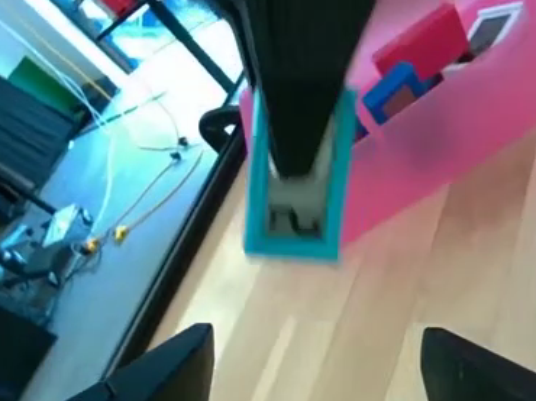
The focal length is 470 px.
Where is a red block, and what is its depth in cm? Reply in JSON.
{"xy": [430, 44], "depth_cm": 32.2}
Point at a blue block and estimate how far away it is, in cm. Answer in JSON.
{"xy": [315, 249], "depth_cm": 16.4}
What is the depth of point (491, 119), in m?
0.27
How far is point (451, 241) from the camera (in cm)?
27.4
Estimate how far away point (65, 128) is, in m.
4.59
